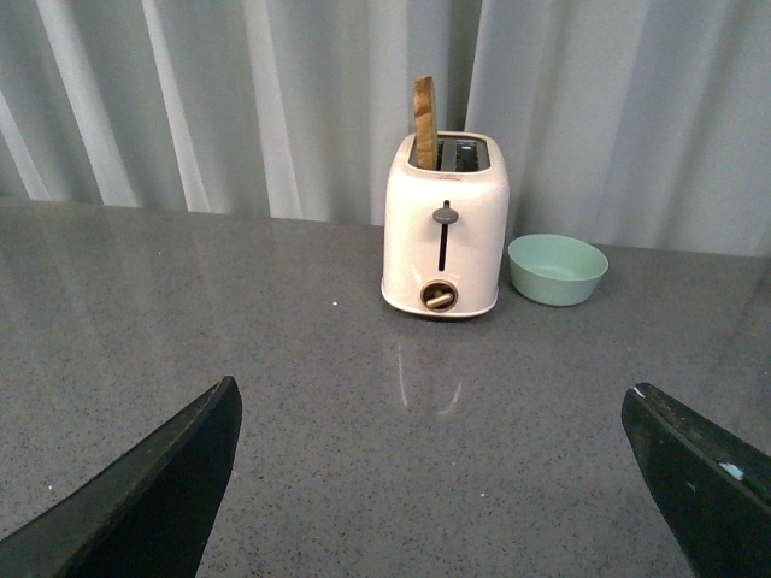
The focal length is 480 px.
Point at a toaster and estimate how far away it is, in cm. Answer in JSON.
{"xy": [446, 213], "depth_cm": 45.0}
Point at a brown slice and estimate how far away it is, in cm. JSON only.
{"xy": [427, 141], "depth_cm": 51.1}
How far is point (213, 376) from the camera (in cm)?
46.6
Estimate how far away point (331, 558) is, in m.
0.312
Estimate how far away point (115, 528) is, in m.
0.062
